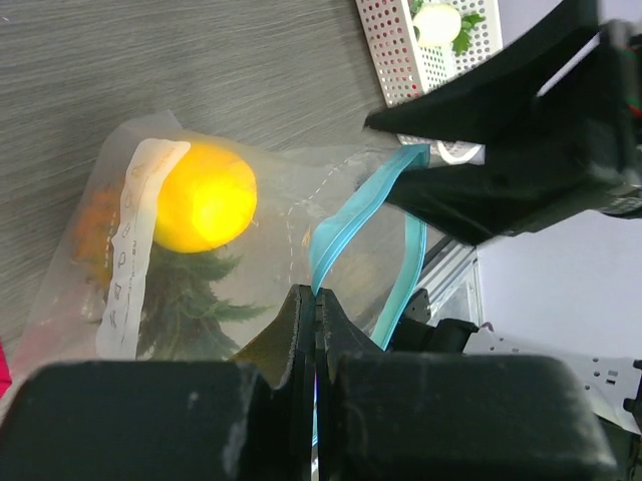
depth from camera for the spot at pixel (568, 42)
No need to be exact. Say it as you would aloud. six inches
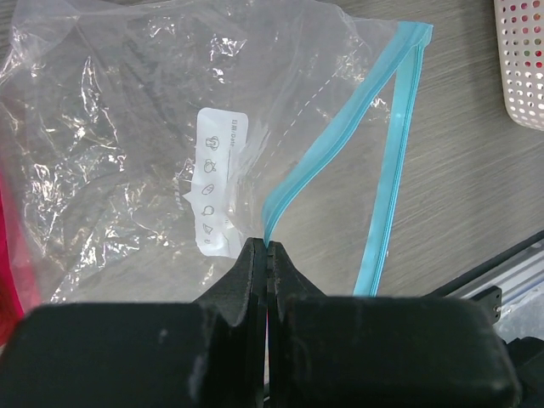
depth from camera for the spot at pixel (16, 40)
No need to be exact. Say it as you would aloud. nine inches
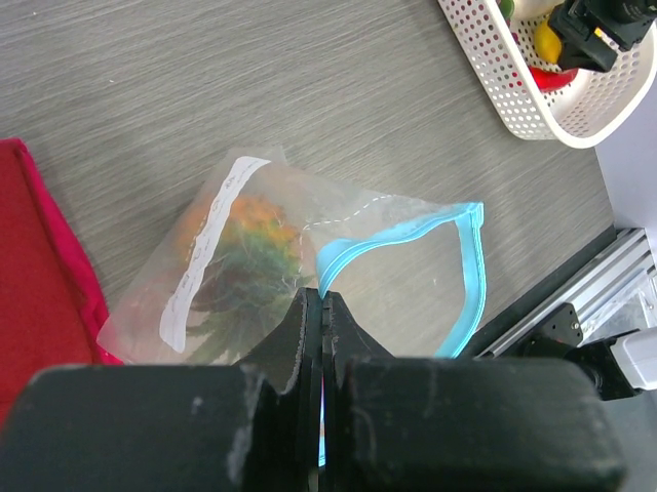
depth from camera for the spot at pixel (177, 233)
No need to be exact. Say it as you would aloud. fifteen inches
